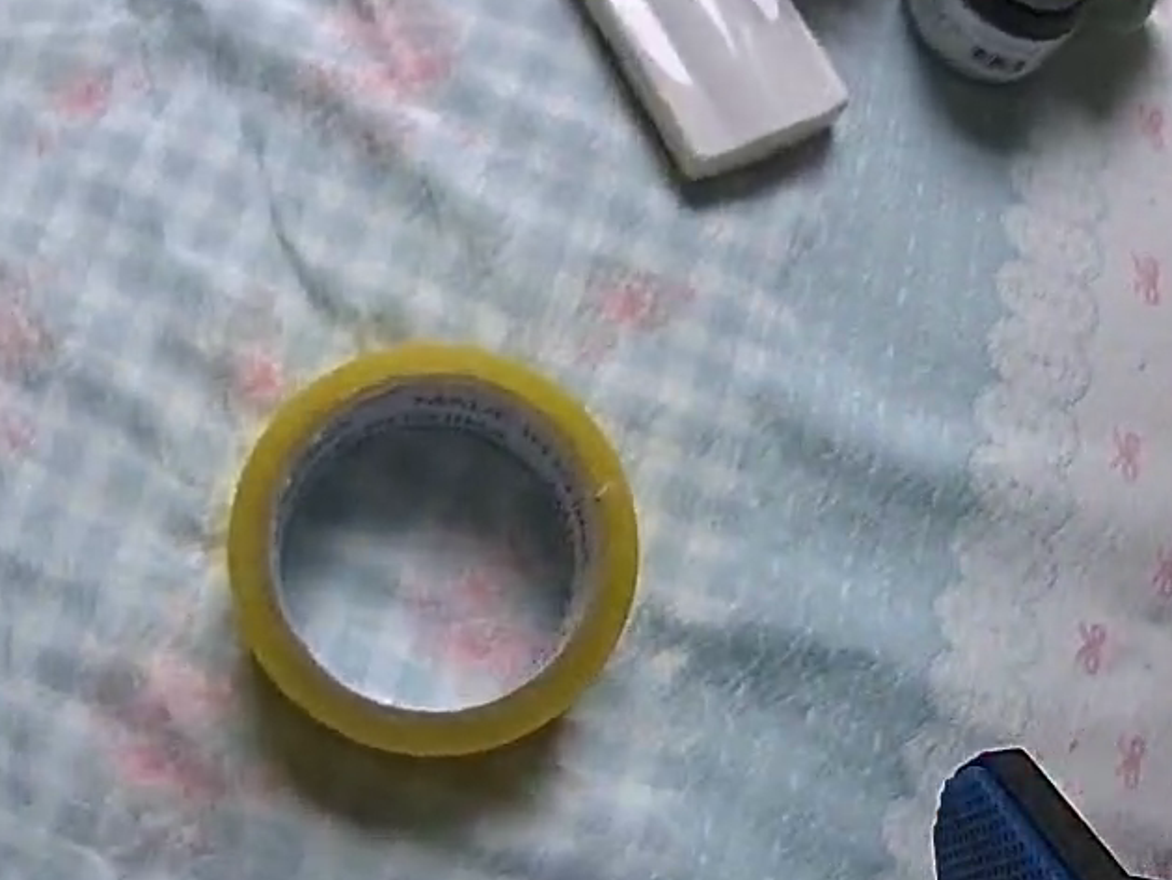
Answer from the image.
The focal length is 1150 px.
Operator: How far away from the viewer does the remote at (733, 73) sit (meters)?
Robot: About 0.306 meters from the camera.
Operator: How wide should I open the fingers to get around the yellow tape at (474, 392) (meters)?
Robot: Close to 0.091 meters.
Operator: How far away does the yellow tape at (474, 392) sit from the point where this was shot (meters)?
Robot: Estimated at 0.263 meters.
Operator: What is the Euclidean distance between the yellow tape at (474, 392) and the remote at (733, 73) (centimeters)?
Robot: About 12.6 centimeters, straight-line.
